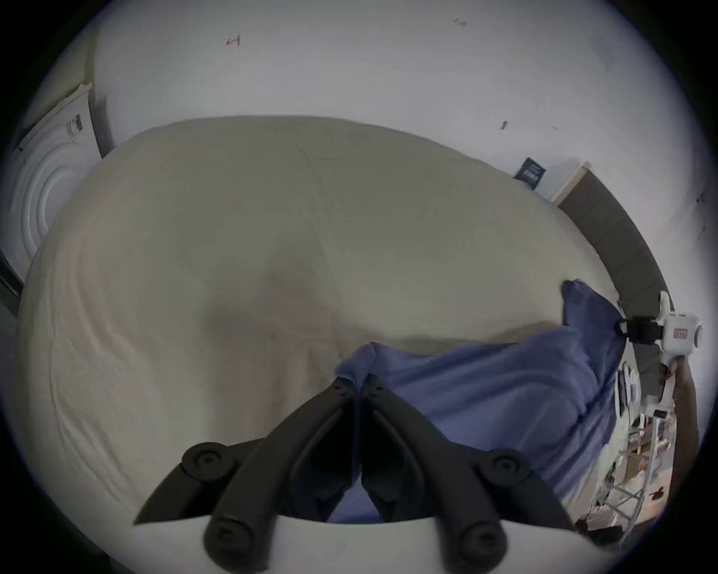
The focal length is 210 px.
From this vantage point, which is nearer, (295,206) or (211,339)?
(211,339)

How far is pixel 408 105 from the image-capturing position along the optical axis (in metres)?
0.512

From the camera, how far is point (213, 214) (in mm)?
211

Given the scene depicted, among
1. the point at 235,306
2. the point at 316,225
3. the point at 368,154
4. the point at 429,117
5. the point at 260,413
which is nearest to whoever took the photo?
the point at 260,413

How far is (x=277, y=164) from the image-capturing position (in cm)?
29.3

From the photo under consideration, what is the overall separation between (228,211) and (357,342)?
8.54 inches

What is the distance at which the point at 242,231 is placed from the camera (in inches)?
8.15

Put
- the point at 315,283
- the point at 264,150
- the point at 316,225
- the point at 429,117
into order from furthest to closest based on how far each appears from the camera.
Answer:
the point at 429,117, the point at 264,150, the point at 316,225, the point at 315,283

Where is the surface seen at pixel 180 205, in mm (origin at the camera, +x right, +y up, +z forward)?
(-244, 112, 207)

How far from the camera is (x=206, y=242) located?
0.189 metres

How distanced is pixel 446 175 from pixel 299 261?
1.363 ft

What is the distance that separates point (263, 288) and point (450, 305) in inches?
7.65

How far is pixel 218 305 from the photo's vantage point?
162 mm

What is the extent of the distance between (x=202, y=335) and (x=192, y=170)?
307mm

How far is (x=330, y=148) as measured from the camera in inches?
14.27

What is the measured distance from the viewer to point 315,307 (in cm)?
18.4

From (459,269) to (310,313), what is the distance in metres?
0.194

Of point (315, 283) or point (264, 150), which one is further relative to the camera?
point (264, 150)

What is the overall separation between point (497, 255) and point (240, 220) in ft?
1.242

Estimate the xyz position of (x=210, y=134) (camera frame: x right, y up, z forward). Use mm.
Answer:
(-364, 374, 340)

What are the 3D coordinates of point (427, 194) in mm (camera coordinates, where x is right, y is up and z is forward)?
(121, 167, 342)

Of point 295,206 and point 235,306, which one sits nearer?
point 235,306

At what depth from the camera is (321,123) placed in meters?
0.461
